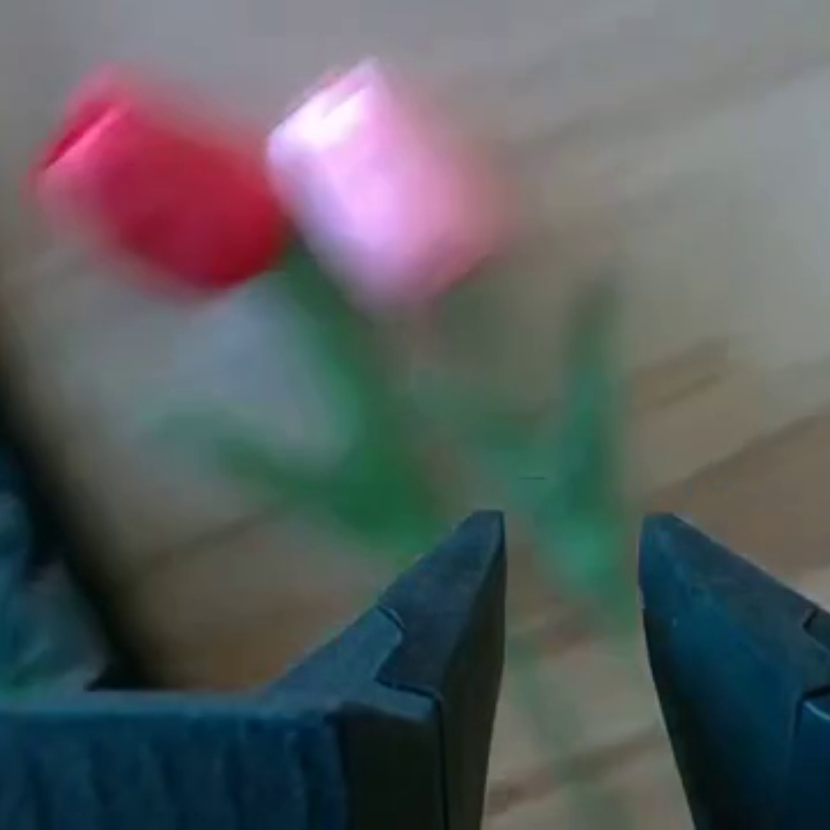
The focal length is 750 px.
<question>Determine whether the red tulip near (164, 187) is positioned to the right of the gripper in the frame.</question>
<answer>No.</answer>
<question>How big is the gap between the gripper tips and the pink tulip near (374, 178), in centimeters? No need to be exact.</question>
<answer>Close to 9 cm.</answer>
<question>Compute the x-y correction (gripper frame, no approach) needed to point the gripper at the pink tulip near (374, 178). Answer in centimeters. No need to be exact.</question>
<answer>You'd move 4 cm to the left and 5 cm up.</answer>
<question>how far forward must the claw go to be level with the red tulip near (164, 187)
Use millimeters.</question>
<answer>Around 63 mm to go.</answer>
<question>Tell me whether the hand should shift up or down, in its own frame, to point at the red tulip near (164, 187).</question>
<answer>To aim directly at the red tulip near (164, 187), the end effector must shift, in its own frame, up.</answer>
